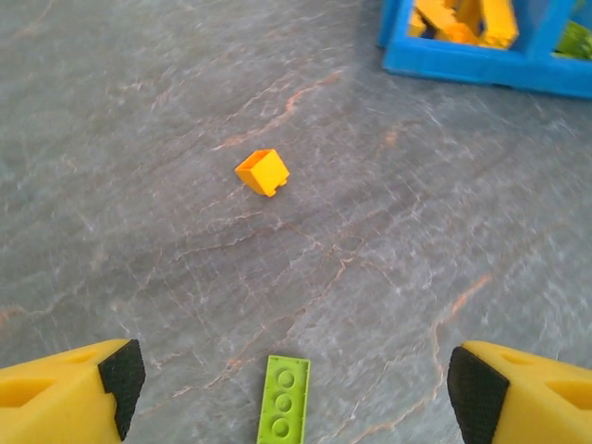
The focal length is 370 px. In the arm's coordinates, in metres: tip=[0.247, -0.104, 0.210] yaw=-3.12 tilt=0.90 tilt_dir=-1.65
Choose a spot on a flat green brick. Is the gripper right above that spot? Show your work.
Flat green brick: at (283, 403)
Going straight down, the gripper lands at: (267, 383)
Error right in the image ≈ 0.012 m
Error up in the image ≈ -0.013 m
Image right, in the arm's axes = (cos(yaw), sin(yaw)) = (cos(-3.12), sin(-3.12)) = (-1.000, -0.022)
Image up, in the arm's axes = (-sin(yaw), cos(yaw)) = (0.022, -1.000)
Move = error right · image right + error up · image up = 0.012 · (-1.000, -0.022) + (-0.013) · (0.022, -1.000) = (-0.012, 0.013) m
Goal = tip + move = (0.247, -0.104) + (-0.012, 0.013) = (0.235, -0.091) m
Length of the move = √((-0.012)² + 0.013²) = 0.018 m
Lined up (within 0.02 m)? 0.018 < 0.02, so yes
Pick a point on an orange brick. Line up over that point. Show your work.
Orange brick: at (264, 172)
Going straight down, the gripper lands at: (267, 383)
Error right in the image ≈ -0.008 m
Error up in the image ≈ 0.172 m
Image right, in the arm's axes = (cos(yaw), sin(yaw)) = (cos(-3.12), sin(-3.12)) = (-1.000, -0.022)
Image up, in the arm's axes = (-sin(yaw), cos(yaw)) = (0.022, -1.000)
Move = error right · image right + error up · image up = -0.008 · (-1.000, -0.022) + 0.172 · (0.022, -1.000) = (0.012, -0.172) m
Goal = tip + move = (0.247, -0.104) + (0.012, -0.172) = (0.259, -0.276) m
Length of the move = √(0.012² + (-0.172)²) = 0.172 m
Lined up to begin with (within 0.02 m)? 0.172 ≥ 0.02, so no
